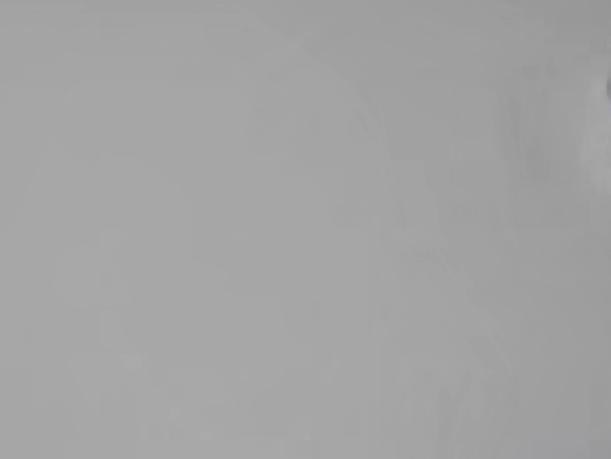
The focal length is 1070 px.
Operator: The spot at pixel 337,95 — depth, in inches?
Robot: Roughly 19.9 inches.
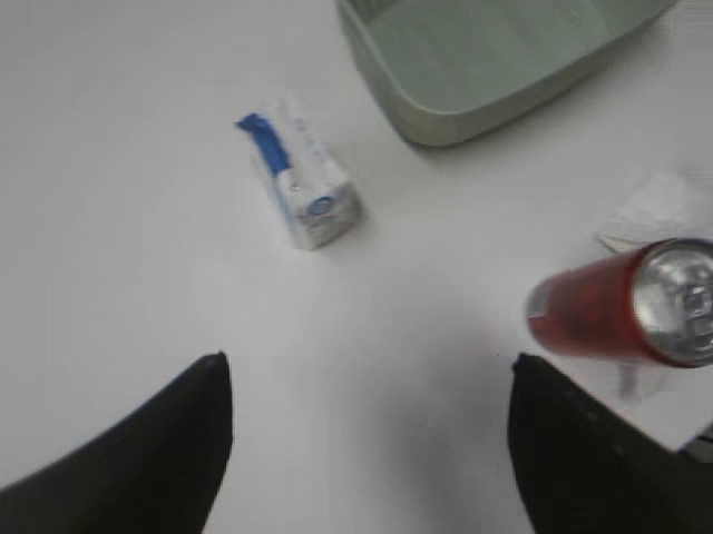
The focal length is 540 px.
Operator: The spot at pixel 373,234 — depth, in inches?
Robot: Roughly 15.1 inches.
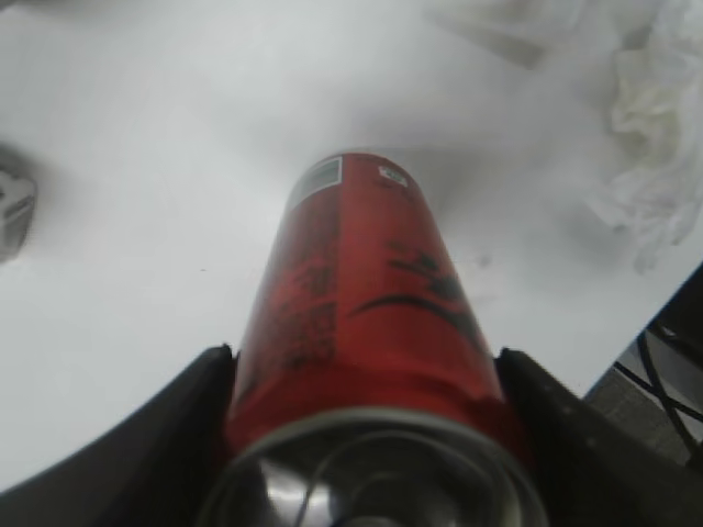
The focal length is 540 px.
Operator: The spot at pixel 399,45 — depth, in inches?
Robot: Roughly 7.2 inches.
